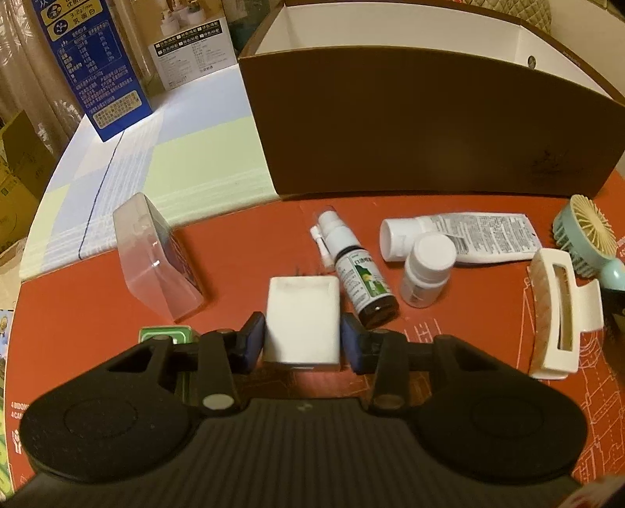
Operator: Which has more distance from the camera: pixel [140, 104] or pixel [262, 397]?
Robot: It would be pixel [140, 104].
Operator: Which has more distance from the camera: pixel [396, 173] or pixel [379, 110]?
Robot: It would be pixel [396, 173].
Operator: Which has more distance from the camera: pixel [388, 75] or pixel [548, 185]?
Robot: It would be pixel [548, 185].
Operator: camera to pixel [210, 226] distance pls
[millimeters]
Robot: Depth: 230 millimeters.
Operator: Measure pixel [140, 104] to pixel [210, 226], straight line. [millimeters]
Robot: About 271 millimeters, straight-line.
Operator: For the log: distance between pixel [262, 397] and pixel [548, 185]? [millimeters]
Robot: Straight line: 286 millimeters.
